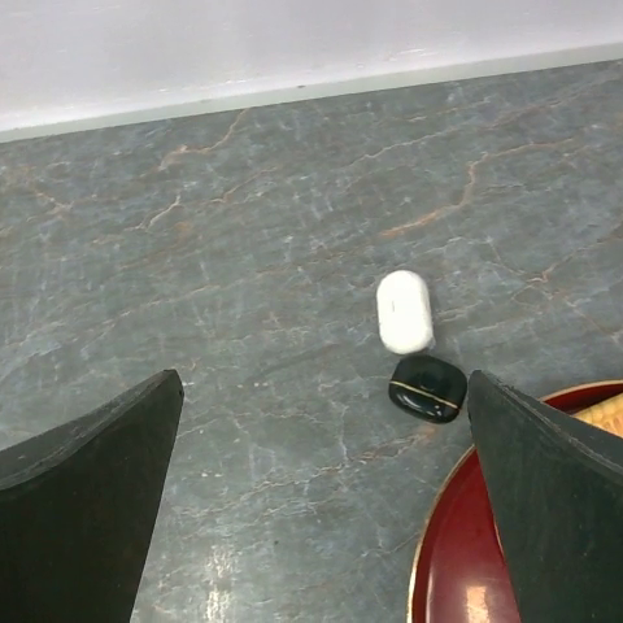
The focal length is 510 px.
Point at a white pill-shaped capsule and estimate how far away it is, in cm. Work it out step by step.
Location: (405, 312)
Edges: (399, 270), (409, 354)
Apparent size = √((409 − 399)² + (354 − 270)²) = 85 px
True size ≈ 6.6 cm
Distance from the camera = focal length × true size ÷ apparent size = 510 × 6.6 ÷ 85 = 39.6 cm
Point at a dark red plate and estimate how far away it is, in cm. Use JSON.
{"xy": [436, 573], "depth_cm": 32.1}
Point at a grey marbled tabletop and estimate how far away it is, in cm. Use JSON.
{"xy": [242, 195], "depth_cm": 47.5}
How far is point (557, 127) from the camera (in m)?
0.451
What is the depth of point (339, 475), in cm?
36.5
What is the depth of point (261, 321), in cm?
42.2
